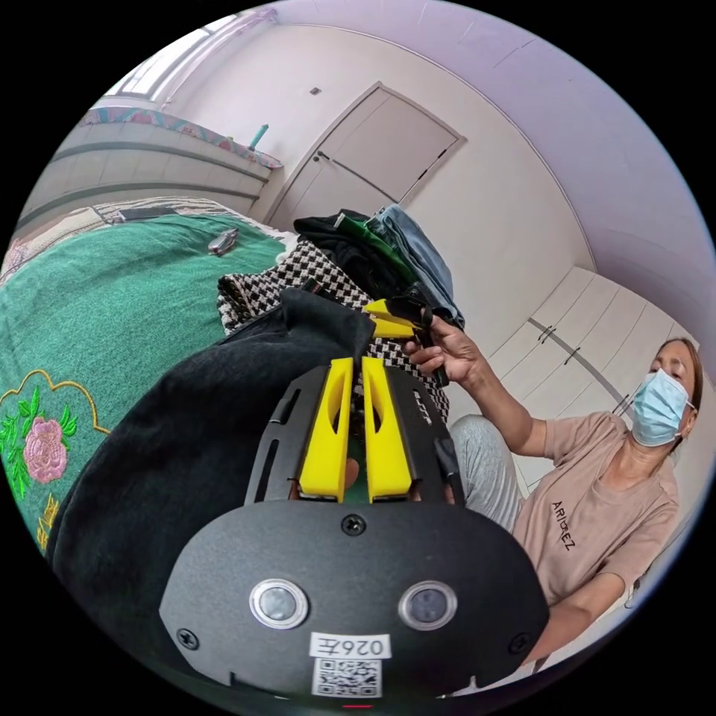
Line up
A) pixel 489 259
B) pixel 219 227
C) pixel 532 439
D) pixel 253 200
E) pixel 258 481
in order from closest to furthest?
pixel 258 481 → pixel 532 439 → pixel 219 227 → pixel 253 200 → pixel 489 259

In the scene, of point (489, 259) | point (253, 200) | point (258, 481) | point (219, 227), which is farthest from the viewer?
point (489, 259)

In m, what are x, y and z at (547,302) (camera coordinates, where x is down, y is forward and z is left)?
(-0.868, 2.235, -2.659)

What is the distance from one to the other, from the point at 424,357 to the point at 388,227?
1.058 ft

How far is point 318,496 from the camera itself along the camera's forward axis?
61mm

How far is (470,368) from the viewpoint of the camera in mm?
320

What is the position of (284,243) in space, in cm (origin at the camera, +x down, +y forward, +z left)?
(-40.6, 62.1, 26.3)

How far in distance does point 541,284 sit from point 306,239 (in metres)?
3.143

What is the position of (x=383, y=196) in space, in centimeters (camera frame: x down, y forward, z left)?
(-163.1, 167.5, -21.7)

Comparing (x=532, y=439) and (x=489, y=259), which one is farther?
(x=489, y=259)

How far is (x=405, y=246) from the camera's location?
45.7cm

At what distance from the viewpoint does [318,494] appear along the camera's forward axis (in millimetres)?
61

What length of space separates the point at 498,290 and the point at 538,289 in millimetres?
698

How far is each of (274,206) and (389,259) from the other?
2.033 meters

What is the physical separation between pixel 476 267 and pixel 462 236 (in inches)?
15.81

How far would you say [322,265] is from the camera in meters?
0.392

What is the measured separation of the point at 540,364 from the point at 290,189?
11.165 ft

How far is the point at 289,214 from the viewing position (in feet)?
5.659

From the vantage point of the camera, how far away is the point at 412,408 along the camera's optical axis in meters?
0.089

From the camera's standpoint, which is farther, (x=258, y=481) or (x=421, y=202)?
(x=421, y=202)

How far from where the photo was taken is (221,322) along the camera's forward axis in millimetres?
252

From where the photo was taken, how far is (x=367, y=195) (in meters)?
1.666

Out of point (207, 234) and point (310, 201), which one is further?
point (310, 201)
